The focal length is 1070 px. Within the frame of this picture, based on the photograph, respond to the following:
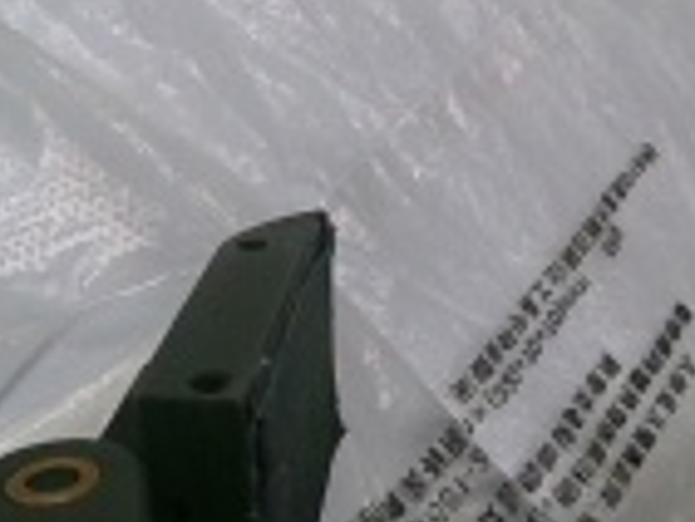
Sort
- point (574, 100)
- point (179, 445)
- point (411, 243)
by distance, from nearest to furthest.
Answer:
1. point (179, 445)
2. point (411, 243)
3. point (574, 100)

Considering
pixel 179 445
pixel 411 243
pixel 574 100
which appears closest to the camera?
pixel 179 445

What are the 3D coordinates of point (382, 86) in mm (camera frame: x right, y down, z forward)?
(5, -25, 157)

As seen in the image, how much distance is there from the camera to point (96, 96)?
13.8 cm

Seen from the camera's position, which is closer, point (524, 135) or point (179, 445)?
point (179, 445)

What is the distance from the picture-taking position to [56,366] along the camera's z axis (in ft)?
0.410

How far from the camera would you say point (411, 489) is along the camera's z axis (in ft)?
0.431

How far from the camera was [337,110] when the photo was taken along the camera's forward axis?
15.2cm

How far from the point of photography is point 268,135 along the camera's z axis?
0.146 meters

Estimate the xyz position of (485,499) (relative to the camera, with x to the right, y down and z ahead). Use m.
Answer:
(0.018, 0.030, 0.134)

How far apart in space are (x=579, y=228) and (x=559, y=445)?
35 millimetres

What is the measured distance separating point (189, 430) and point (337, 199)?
76mm

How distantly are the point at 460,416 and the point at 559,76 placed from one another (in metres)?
0.061

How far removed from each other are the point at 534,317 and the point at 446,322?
1.5 centimetres

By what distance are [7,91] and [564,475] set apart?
0.286 ft

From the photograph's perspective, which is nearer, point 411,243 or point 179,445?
point 179,445

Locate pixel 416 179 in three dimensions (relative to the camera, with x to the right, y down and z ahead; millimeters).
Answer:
(10, -12, 153)

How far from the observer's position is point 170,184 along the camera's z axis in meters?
0.138

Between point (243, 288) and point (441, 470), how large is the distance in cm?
5.3

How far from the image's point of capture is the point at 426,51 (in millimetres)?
162

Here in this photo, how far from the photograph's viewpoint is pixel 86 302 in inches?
5.07

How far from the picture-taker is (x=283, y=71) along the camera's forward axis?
151 mm
